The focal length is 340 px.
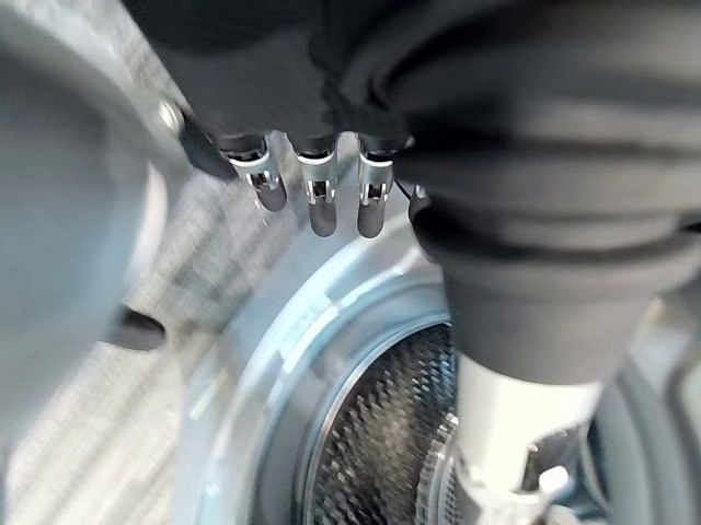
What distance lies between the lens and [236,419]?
1.355ft

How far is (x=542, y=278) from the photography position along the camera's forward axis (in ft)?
0.195

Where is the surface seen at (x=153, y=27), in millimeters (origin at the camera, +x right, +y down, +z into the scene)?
(-37, -47, 62)

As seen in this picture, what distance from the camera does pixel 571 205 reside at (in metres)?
0.052

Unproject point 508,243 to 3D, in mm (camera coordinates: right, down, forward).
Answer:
(27, -7, 62)

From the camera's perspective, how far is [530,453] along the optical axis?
0.288 ft

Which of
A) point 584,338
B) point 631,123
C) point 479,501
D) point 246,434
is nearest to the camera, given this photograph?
point 631,123

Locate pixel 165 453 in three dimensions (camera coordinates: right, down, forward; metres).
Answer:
(-0.375, 0.334, 0.670)

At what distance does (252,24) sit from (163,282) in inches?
22.45

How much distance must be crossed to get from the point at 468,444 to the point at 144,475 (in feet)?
2.623

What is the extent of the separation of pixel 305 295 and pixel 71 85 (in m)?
0.307

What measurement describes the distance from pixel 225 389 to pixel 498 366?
1.466ft

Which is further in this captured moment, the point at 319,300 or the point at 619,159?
the point at 319,300

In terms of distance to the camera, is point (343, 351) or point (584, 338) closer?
point (584, 338)

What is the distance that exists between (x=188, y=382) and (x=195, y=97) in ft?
1.854

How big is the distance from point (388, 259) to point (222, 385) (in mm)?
283

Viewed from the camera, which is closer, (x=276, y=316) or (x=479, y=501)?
(x=479, y=501)

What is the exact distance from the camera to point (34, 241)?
5.85 inches

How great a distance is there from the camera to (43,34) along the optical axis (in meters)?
0.147

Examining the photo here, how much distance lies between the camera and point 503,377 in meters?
0.078

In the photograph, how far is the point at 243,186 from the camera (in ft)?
1.753

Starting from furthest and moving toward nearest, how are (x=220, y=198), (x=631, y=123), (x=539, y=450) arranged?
(x=220, y=198) → (x=539, y=450) → (x=631, y=123)

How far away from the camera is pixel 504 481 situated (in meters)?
0.100
